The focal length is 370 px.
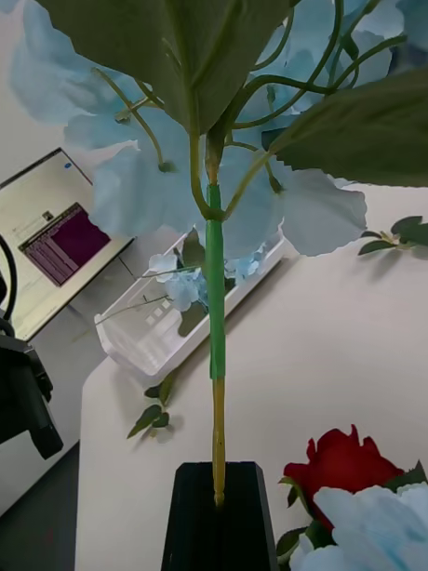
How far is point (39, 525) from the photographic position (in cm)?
202.4

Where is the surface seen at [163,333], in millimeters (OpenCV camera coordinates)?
(-107, 101, 771)

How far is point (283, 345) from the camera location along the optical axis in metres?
0.483

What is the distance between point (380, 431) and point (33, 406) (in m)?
0.268

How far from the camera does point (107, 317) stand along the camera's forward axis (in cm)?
78.9

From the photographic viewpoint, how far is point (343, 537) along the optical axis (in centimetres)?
16.1

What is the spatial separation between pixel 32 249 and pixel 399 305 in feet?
6.016

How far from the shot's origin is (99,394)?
792 mm

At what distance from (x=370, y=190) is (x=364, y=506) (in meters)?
0.591

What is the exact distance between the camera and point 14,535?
2.132 m

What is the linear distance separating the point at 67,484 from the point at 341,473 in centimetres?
240.6

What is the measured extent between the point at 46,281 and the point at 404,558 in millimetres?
1941

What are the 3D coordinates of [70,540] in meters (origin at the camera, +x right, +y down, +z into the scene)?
(-0.701, 1.246, 1.739)

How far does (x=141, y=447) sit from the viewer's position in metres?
0.525

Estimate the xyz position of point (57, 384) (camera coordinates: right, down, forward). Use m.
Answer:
(-0.999, 0.632, 2.304)

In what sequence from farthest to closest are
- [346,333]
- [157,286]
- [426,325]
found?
[157,286] > [346,333] > [426,325]

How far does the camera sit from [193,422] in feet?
1.593

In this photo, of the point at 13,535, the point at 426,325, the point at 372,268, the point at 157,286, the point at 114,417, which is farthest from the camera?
the point at 13,535

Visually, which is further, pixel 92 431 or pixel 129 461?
pixel 92 431

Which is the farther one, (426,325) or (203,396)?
(203,396)

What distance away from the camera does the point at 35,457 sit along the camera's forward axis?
7.783ft

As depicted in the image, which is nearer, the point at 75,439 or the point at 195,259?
the point at 195,259

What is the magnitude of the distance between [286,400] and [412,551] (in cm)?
26.0
